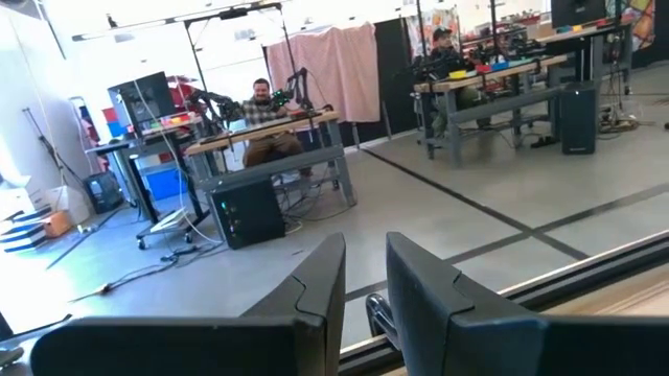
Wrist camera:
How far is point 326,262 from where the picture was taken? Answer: Around 0.08 m.
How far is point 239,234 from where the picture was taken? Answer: Around 2.81 m.
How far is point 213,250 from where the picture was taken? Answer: Around 2.90 m.
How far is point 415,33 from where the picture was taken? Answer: Around 4.40 m.
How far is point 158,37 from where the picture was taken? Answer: Around 4.11 m.
